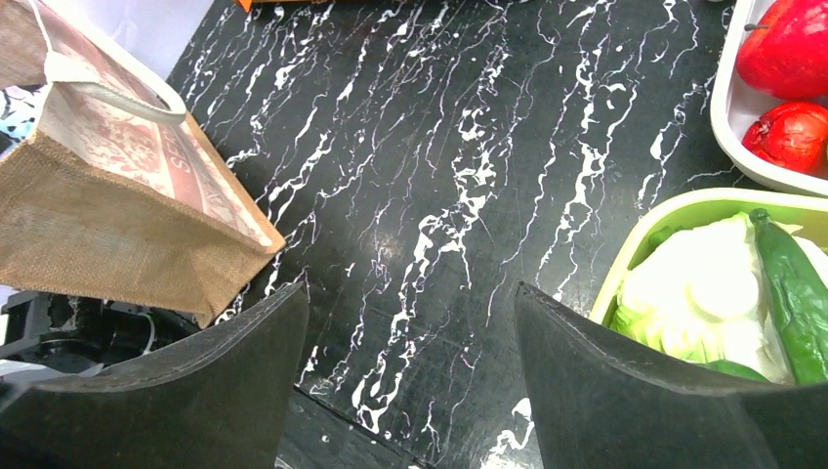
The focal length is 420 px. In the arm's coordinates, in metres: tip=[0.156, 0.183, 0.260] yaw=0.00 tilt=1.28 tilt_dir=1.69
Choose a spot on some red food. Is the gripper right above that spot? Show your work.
Red food: pixel (786, 137)
Where the gripper would land: (518, 362)
Gap right in the picture ≈ 0.213 m
Gap up in the picture ≈ 0.139 m
Picture right, in the arm's axes = (cos(yaw), sin(yaw)) = (cos(0.00), sin(0.00)) = (1.000, 0.000)
Picture up, in the arm's axes = (-sin(yaw), cos(yaw)) = (0.000, 1.000)
Move = gap right * picture right + gap up * picture up = 0.213 * (1.000, 0.000) + 0.139 * (0.000, 1.000) = (0.213, 0.139) m
Goal = tip + move = (0.156, 0.183) + (0.213, 0.139) = (0.369, 0.322) m
Length of the move = sqrt(0.213^2 + 0.139^2) = 0.254 m
Lined up (within 0.02 m)? 0.254 >= 0.02, so no
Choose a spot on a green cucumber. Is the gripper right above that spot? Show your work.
Green cucumber: pixel (798, 292)
Where the gripper would land: (518, 362)
Gap right in the picture ≈ 0.159 m
Gap up in the picture ≈ 0.013 m
Picture right, in the arm's axes = (cos(yaw), sin(yaw)) = (cos(0.00), sin(0.00)) = (1.000, 0.000)
Picture up, in the arm's axes = (-sin(yaw), cos(yaw)) = (0.000, 1.000)
Move = gap right * picture right + gap up * picture up = 0.159 * (1.000, 0.000) + 0.013 * (0.000, 1.000) = (0.159, 0.013) m
Goal = tip + move = (0.156, 0.183) + (0.159, 0.013) = (0.315, 0.196) m
Length of the move = sqrt(0.159^2 + 0.013^2) = 0.160 m
Lined up (within 0.02 m)? 0.160 >= 0.02, so no
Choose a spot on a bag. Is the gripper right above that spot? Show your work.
Bag: pixel (136, 225)
Where the gripper would land: (518, 362)
Gap right in the picture ≈ -0.314 m
Gap up in the picture ≈ 0.124 m
Picture right, in the arm's axes = (cos(yaw), sin(yaw)) = (cos(0.00), sin(0.00)) = (1.000, 0.000)
Picture up, in the arm's axes = (-sin(yaw), cos(yaw)) = (0.000, 1.000)
Move = gap right * picture right + gap up * picture up = -0.314 * (1.000, 0.000) + 0.124 * (0.000, 1.000) = (-0.314, 0.124) m
Goal = tip + move = (0.156, 0.183) + (-0.314, 0.124) = (-0.158, 0.307) m
Length of the move = sqrt((-0.314)^2 + 0.124^2) = 0.338 m
Lined up (within 0.02 m)? 0.338 >= 0.02, so no
